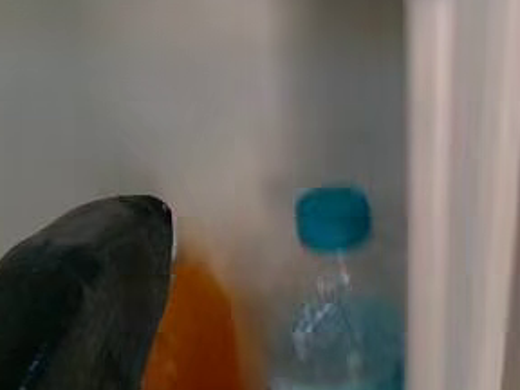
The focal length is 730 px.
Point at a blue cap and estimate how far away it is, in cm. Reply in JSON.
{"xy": [333, 215], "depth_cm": 25.8}
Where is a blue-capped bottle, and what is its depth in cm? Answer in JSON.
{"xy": [336, 354], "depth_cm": 27.3}
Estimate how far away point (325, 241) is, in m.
0.26
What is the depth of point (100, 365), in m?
0.07
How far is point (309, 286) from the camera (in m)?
0.31
